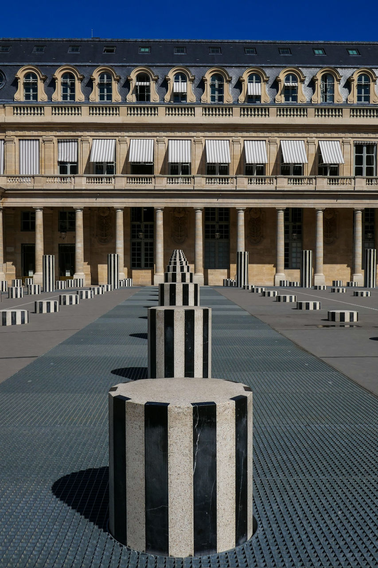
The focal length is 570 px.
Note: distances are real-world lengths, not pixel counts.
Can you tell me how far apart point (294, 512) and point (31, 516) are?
1.72 meters

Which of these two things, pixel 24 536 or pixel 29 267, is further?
pixel 29 267

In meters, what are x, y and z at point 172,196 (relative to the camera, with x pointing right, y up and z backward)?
(-1.27, 6.60, -42.62)

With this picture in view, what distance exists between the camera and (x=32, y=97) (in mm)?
45656

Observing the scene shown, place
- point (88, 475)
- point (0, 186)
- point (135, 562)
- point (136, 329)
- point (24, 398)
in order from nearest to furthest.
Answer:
point (135, 562), point (88, 475), point (24, 398), point (136, 329), point (0, 186)

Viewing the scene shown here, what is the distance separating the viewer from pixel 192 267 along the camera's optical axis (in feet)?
148

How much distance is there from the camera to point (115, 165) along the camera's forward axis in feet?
147

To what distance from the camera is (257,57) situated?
48719 mm

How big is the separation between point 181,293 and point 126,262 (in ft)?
111

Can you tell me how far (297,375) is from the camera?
320 inches

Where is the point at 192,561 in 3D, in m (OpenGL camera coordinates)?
(0.02, -1.53, -3.12)

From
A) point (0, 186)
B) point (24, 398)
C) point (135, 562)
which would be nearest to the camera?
point (135, 562)

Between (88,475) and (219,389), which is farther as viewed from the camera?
(88,475)

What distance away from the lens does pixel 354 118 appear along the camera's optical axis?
44.6 metres

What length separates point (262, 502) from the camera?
390 cm

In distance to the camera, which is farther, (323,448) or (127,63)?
(127,63)

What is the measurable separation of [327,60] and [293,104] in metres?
7.24

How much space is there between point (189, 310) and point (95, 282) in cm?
3962

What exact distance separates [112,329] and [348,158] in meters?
36.5

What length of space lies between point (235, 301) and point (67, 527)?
20532 millimetres

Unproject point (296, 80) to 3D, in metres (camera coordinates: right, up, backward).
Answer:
(8.84, 16.71, -46.59)

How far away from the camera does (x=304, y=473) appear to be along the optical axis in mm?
4422

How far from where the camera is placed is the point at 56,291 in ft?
104
